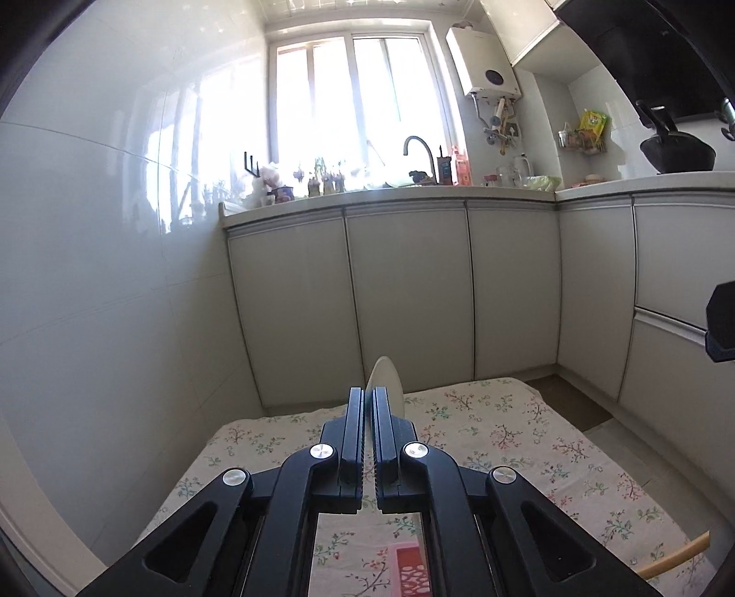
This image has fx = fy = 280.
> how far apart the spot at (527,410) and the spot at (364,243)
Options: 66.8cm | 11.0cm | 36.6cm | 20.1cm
66.8cm
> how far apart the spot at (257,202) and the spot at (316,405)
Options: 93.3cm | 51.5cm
93.3cm
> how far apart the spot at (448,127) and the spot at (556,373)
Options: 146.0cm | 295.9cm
146.0cm
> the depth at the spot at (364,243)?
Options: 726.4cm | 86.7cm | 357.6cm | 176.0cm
86.7cm
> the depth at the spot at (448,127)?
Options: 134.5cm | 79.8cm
134.5cm
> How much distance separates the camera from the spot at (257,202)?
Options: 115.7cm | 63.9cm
115.7cm
